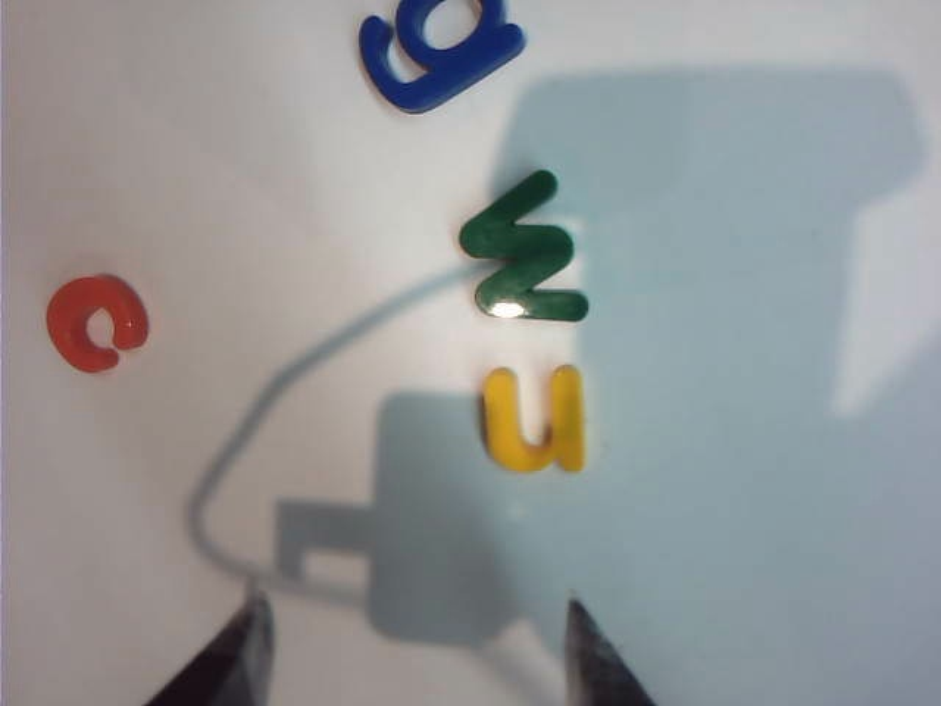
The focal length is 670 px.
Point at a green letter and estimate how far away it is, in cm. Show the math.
Location: (522, 250)
Edge pixels: (504, 195), (537, 318)
Apparent span = √((537 - 504)² + (318 - 195)²) = 127 px
Actual span ≈ 2.7 cm
Distance from the camera = focal length × actual span / apparent span = 670 × 2.7 / 127 = 14.2 cm
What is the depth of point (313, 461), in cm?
16.4
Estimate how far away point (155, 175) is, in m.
0.159
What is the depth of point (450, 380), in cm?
15.5
